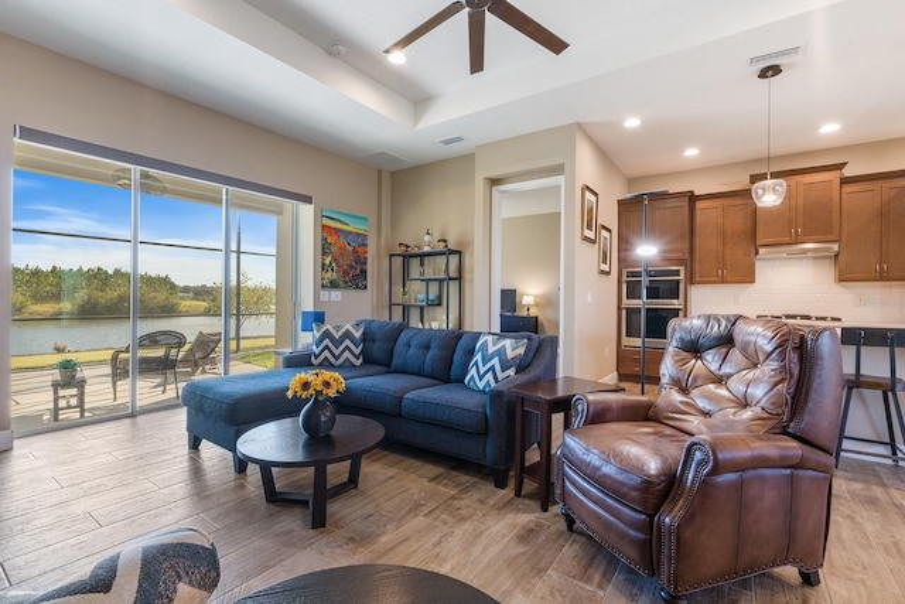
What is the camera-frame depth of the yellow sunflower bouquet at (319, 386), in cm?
222.3
